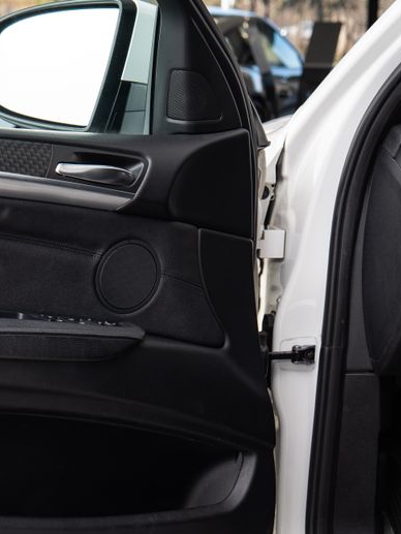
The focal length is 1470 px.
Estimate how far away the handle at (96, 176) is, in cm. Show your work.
Opposite edges: (55, 169), (136, 179)
Actual size ≈ 11.7 cm
Apparent size = √((136 − 55)² + (179 − 169)²) = 82 px
Distance from the camera = focal length × actual size / apparent size = 1470 × 11.7 / 82 = 209.7 cm
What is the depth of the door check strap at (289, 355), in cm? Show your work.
Opposite edges: (267, 354), (315, 354)
Actual size ≈ 7.5 cm
Apparent size = 315 − 267 = 48 px
Distance from the camera = focal length × actual size / apparent size = 1470 × 7.5 / 48 = 229.7 cm
